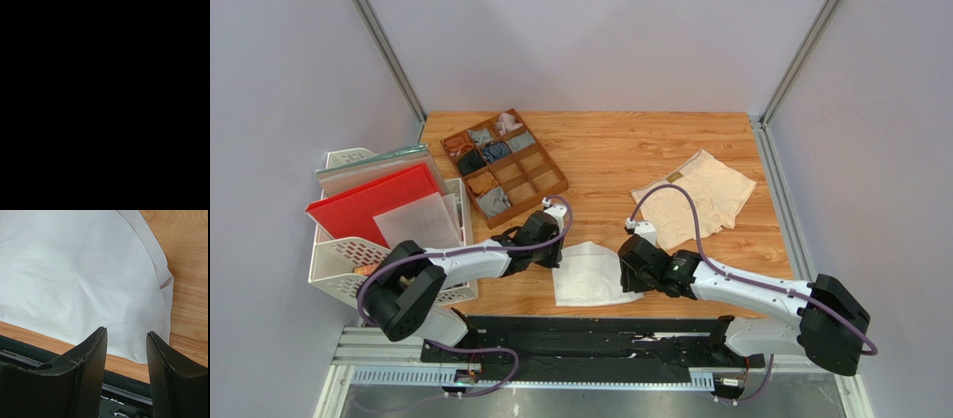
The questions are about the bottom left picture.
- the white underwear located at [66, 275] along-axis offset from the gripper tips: 66 millimetres
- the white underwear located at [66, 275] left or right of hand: left
